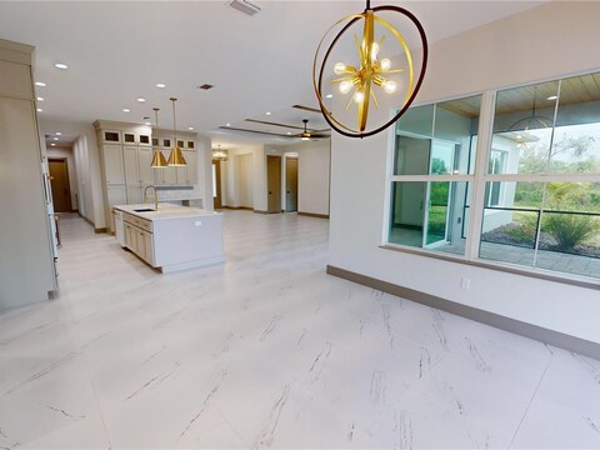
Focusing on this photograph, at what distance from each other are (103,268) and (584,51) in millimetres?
6207

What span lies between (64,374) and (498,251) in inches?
161

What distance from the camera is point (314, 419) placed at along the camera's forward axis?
182cm

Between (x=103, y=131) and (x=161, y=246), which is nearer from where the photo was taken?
(x=161, y=246)

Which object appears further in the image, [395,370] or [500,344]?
[500,344]

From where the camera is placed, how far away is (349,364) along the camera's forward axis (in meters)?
2.38

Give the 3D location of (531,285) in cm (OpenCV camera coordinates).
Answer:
(205, 54, 282)

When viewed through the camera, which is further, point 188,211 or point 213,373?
point 188,211

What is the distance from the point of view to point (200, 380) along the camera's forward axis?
2117 millimetres

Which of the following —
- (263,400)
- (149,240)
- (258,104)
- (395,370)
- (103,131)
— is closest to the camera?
(263,400)

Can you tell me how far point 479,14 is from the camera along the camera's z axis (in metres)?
2.73

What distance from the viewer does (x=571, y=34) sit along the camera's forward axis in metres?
2.51

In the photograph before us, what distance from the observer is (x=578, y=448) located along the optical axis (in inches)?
68.2

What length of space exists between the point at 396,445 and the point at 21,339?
316 cm

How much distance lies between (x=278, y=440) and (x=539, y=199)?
125 inches

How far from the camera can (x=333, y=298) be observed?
3.66 m

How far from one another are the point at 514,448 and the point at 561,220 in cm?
245

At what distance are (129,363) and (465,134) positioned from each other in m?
3.91

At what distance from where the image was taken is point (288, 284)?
13.4ft

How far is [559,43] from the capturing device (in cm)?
257

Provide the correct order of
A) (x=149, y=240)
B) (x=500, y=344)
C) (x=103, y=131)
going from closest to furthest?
(x=500, y=344) < (x=149, y=240) < (x=103, y=131)

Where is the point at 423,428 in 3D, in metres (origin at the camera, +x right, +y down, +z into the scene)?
(0.71, 1.18, 1.80)

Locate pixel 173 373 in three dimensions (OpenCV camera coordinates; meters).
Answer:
(-0.96, 1.11, 2.19)
